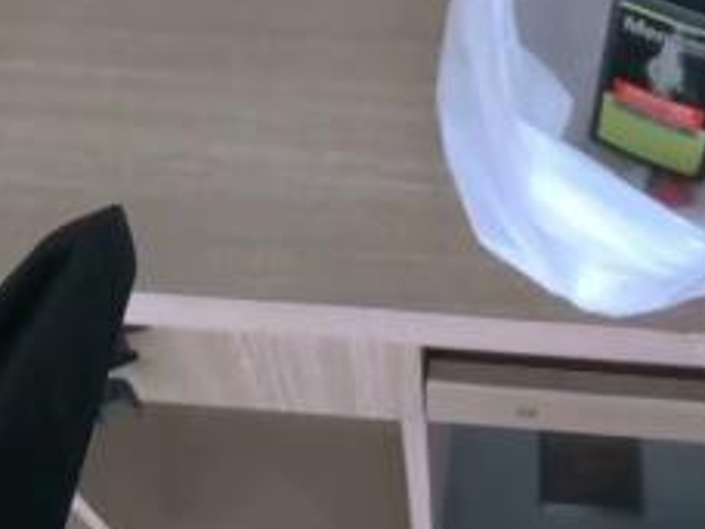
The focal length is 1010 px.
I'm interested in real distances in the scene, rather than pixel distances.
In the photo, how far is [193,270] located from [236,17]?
0.160 meters

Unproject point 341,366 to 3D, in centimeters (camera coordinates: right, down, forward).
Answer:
(-0.6, 5.3, 52.7)

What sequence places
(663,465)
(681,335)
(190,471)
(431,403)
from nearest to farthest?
(681,335), (431,403), (190,471), (663,465)

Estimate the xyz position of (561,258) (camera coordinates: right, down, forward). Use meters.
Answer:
(0.079, -0.002, 0.391)

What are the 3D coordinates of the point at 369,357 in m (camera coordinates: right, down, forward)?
(0.008, 0.047, 0.514)

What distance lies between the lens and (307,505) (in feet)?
3.313

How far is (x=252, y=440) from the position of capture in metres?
1.046

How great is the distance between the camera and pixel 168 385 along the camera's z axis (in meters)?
0.561

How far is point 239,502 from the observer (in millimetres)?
1014

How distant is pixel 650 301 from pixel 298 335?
0.154 metres

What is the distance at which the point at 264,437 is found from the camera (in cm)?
104.8

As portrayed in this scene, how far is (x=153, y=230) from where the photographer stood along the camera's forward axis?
1.556 ft

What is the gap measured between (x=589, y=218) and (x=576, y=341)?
0.085 meters

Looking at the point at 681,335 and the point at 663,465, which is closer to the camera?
the point at 681,335

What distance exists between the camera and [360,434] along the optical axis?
1.043 metres

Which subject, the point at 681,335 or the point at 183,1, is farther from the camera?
the point at 183,1

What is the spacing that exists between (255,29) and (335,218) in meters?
0.132

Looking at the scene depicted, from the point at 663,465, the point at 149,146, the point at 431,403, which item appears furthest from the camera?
the point at 663,465

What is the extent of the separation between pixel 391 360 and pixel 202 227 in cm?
11.5

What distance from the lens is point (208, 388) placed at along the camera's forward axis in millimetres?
565

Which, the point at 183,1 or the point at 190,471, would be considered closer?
the point at 183,1

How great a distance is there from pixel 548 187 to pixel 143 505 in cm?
68.1

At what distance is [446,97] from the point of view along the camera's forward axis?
43.9 centimetres
